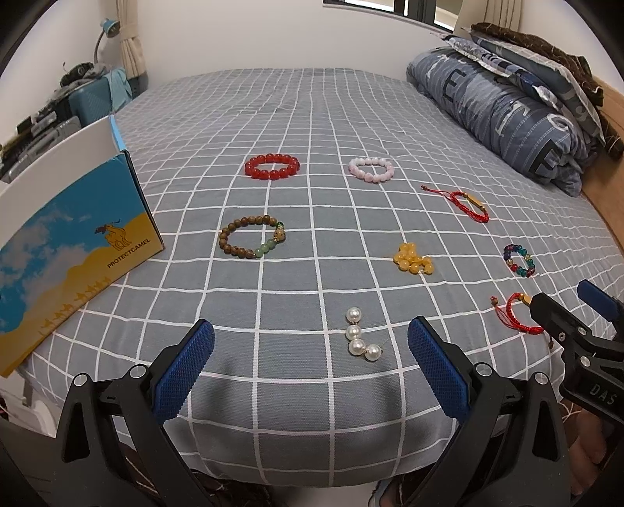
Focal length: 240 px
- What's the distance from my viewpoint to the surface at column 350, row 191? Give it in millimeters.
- Roughly 293 millimeters.
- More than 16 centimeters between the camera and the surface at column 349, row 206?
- Yes.
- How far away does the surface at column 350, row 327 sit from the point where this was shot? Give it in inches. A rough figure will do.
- I'd say 7 inches.
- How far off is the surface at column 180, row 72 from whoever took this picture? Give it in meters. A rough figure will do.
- It's 0.85 meters away.
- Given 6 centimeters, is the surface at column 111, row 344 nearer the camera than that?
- No.
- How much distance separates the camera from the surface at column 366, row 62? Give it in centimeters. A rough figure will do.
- Its depth is about 89 centimeters.
